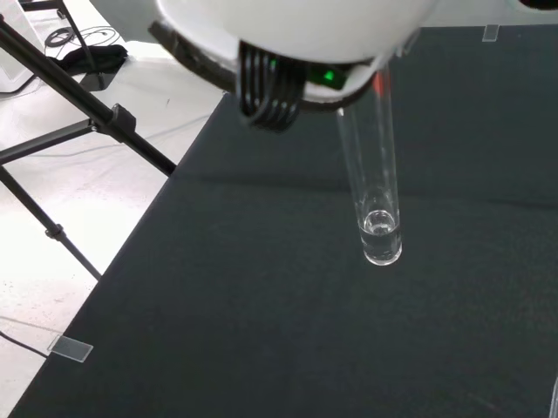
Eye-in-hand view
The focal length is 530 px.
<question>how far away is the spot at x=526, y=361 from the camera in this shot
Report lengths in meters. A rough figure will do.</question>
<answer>0.4 m.</answer>
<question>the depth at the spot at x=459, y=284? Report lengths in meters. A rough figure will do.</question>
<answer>0.5 m.</answer>
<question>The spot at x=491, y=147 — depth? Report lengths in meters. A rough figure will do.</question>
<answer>0.6 m.</answer>
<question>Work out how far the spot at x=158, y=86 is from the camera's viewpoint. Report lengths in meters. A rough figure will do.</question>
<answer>2.2 m.</answer>
